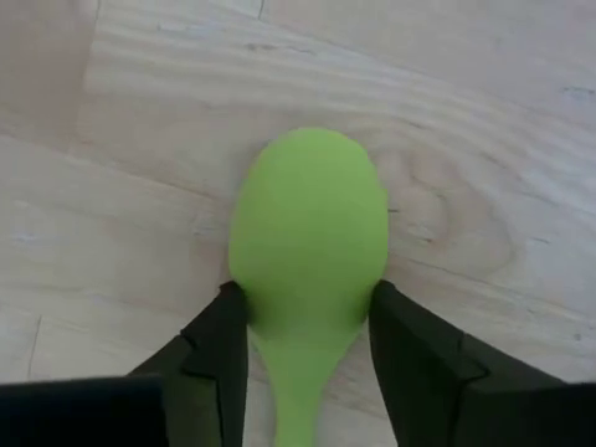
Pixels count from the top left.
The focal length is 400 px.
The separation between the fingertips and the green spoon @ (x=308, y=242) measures 2.1 cm.
